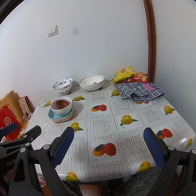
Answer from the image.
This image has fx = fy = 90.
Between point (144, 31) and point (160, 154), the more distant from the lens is point (144, 31).
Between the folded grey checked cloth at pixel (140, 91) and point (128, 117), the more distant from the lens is the folded grey checked cloth at pixel (140, 91).
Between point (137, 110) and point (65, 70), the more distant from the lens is point (65, 70).
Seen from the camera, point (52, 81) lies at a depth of 76.5 centimeters.
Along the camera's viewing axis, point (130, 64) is 74.1 centimeters out.
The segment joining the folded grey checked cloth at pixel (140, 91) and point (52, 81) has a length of 72.9 centimeters.
